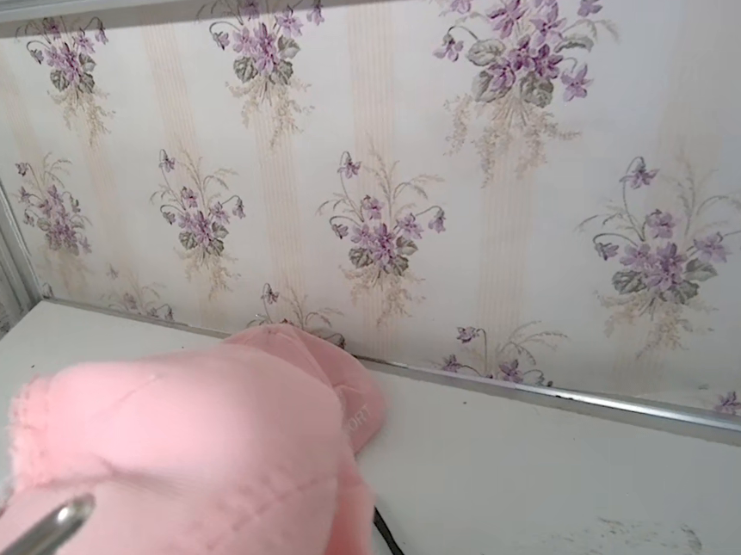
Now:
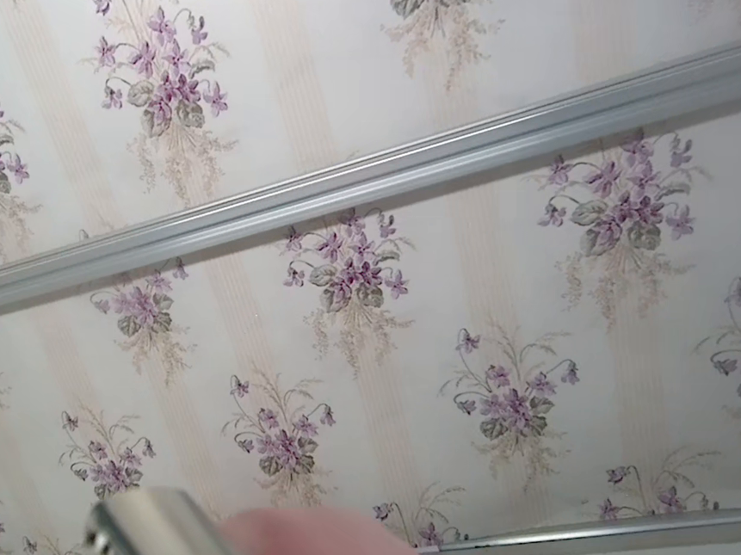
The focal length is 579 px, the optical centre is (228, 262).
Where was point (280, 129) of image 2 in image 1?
out of view
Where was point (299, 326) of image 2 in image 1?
[437, 111]
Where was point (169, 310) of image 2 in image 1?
[292, 59]
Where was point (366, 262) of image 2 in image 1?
[546, 45]
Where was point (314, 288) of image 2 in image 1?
[470, 67]
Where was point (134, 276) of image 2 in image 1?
[262, 9]
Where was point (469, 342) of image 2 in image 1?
[641, 175]
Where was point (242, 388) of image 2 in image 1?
[351, 168]
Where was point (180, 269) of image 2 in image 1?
[316, 11]
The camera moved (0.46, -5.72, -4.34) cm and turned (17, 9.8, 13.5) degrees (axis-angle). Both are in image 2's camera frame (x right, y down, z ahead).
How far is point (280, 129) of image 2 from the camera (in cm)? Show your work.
In image 1: out of view, so can't triangulate
Estimated depth ~ 51.6 cm
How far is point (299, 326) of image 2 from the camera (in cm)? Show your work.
In image 1: (437, 111)
Lens distortion: small, but non-square pixels can throw off triangulation
Estimated depth ~ 58.5 cm
